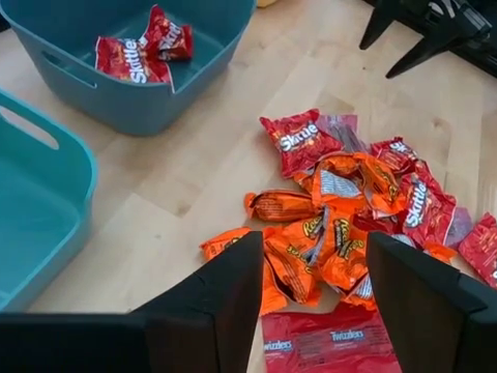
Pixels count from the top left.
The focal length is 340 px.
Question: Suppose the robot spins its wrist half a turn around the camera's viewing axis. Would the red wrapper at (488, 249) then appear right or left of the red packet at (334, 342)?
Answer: Left.

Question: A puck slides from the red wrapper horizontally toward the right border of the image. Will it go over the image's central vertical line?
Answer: No.

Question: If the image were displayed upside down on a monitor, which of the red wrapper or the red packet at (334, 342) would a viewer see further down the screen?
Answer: The red wrapper.

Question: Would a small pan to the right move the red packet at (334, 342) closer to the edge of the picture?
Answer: No.

